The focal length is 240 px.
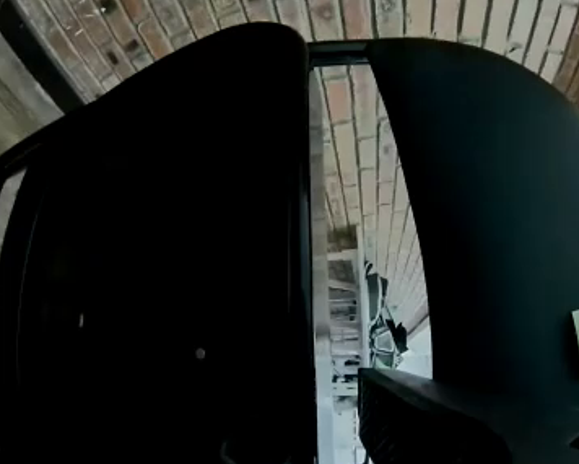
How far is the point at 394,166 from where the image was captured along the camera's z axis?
66.1 cm

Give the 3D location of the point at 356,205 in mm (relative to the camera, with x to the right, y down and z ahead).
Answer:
(233, -93, 832)

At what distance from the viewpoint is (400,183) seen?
71.4 centimetres

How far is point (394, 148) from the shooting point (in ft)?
1.999

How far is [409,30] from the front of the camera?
36.0cm

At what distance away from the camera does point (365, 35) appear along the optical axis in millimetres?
386

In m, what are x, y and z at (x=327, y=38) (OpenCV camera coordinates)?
(0.059, -0.371, 0.403)

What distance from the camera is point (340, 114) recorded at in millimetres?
547

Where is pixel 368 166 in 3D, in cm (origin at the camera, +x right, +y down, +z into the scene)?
(22.3, -19.2, 67.5)

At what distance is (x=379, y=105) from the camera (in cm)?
51.0

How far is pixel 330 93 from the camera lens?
503 millimetres

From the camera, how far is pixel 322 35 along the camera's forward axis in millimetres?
400
